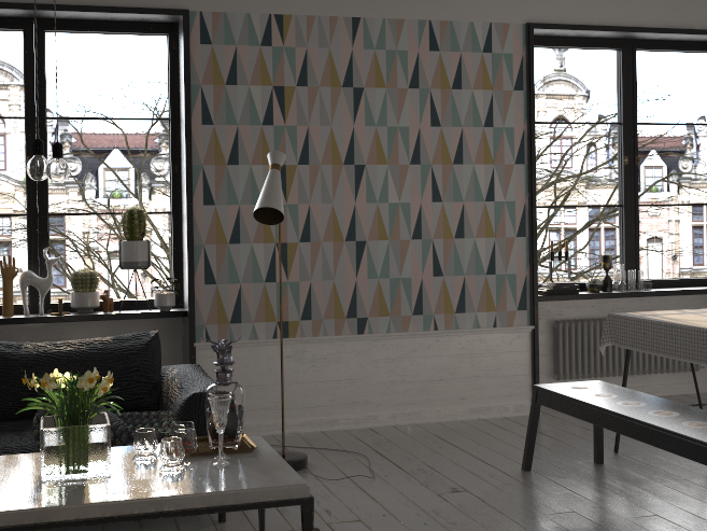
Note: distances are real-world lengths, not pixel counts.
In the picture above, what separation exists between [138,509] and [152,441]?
548 mm

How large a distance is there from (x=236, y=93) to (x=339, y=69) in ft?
2.26

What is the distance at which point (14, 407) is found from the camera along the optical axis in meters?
4.41

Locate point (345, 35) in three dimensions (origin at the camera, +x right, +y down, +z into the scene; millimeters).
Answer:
(-48, -1469, 6026)

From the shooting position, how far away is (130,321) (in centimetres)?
597

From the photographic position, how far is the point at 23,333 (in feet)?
18.9

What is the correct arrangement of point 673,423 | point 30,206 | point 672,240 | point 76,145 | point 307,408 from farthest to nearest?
point 672,240
point 76,145
point 307,408
point 30,206
point 673,423

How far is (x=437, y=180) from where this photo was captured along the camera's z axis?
6.26 metres

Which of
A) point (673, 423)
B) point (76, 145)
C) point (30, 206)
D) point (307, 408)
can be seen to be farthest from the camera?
point (76, 145)

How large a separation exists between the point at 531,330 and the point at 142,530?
3229mm

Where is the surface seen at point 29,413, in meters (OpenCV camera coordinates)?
(-1.53, 0.70, 4.45)

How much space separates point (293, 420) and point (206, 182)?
1585 mm

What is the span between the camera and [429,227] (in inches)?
246

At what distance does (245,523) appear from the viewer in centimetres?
422

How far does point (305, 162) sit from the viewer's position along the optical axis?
5.98 metres

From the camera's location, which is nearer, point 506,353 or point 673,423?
point 673,423

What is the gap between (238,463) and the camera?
127 inches

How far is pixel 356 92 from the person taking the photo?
6.06 metres

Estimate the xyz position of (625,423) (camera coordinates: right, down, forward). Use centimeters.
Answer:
(118, 69, 423)

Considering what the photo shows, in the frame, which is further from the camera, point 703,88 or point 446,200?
point 703,88

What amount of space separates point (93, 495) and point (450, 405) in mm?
3759

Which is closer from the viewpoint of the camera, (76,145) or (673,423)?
(673,423)

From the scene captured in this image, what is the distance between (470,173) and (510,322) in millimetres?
1031
